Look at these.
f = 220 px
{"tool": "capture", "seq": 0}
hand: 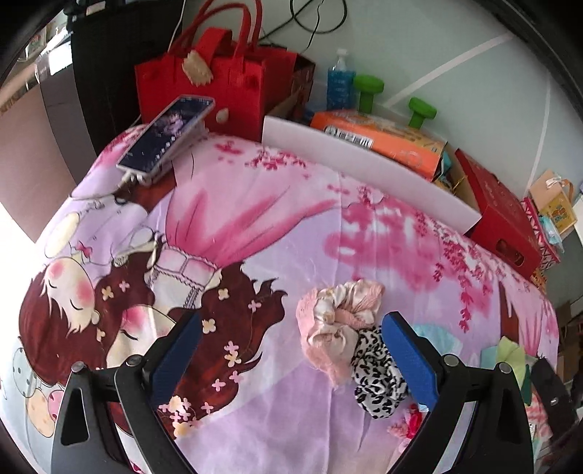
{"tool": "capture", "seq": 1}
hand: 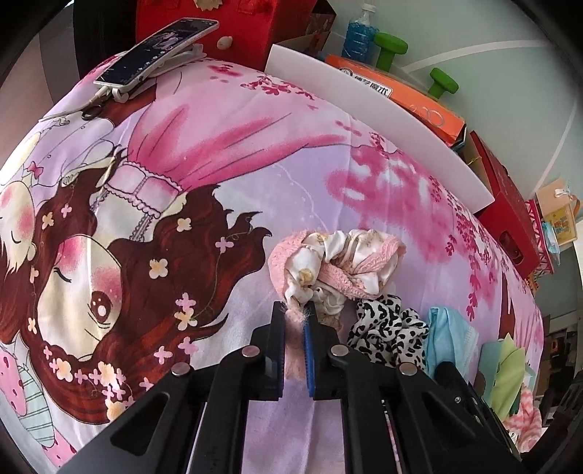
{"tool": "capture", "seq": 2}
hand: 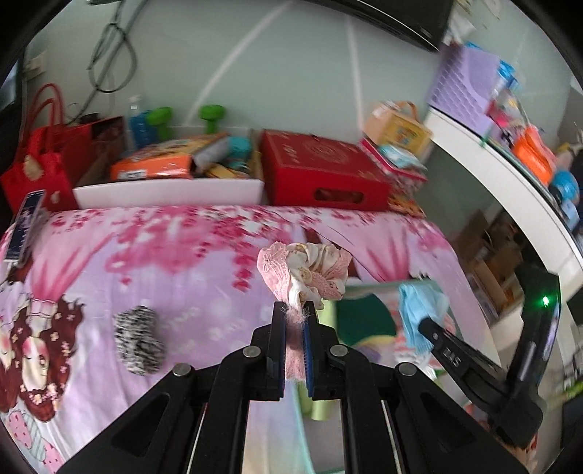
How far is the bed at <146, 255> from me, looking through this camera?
28.5 centimeters.

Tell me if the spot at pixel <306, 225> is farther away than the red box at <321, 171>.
No.

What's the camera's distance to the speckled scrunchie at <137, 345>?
17.5 centimeters.

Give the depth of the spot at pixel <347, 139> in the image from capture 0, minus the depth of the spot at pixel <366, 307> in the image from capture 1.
20.8 centimeters.

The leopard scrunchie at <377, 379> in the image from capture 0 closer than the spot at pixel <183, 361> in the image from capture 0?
No.

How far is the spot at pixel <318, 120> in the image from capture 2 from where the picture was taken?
63.2 centimeters.

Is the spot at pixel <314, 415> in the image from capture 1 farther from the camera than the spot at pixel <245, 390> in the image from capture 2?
Yes.

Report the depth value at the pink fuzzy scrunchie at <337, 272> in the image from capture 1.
12.0 centimeters.

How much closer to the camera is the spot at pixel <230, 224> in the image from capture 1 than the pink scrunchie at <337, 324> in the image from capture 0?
2.4 centimeters.

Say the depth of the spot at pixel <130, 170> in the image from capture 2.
36.2 centimeters.

